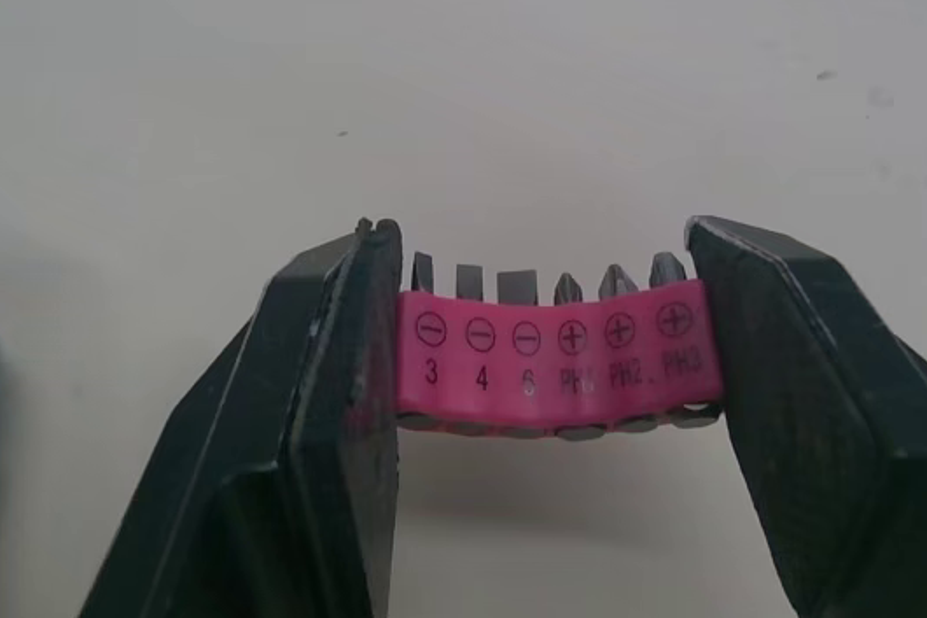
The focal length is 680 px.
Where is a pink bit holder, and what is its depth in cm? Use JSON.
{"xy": [555, 363], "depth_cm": 8.9}
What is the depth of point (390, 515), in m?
0.08
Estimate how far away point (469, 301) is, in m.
0.09
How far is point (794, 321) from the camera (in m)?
0.07
